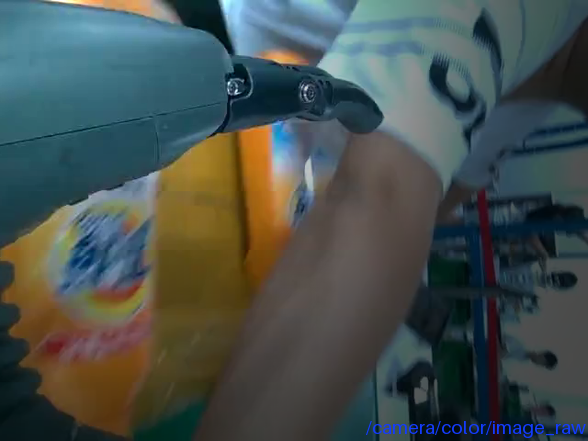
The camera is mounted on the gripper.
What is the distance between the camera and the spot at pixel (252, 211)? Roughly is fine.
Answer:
roughly 15 in
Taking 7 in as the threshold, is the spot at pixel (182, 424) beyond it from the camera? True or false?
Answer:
true
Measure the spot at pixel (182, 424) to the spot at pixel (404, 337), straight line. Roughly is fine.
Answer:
roughly 28 in
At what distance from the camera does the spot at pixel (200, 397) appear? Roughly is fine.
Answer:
roughly 13 in
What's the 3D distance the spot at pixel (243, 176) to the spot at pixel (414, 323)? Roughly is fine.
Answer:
roughly 20 in
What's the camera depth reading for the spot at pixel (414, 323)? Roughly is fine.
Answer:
roughly 30 in
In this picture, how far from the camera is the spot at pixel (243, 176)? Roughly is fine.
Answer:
roughly 15 in
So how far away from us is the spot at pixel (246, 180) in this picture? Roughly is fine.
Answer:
roughly 15 in
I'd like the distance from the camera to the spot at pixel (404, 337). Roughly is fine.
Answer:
roughly 37 in
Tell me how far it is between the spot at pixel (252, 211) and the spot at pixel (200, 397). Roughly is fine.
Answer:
roughly 7 in
